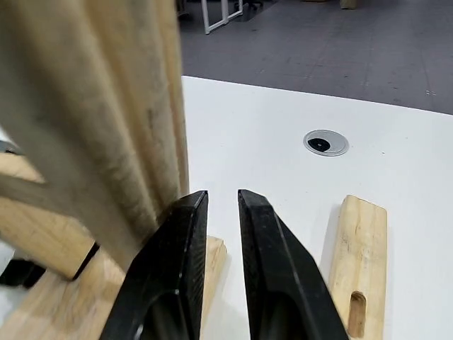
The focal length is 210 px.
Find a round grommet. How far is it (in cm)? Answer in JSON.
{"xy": [325, 142], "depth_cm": 30.0}
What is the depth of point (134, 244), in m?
0.074
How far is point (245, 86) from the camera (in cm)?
43.3
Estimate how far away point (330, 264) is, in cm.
19.2
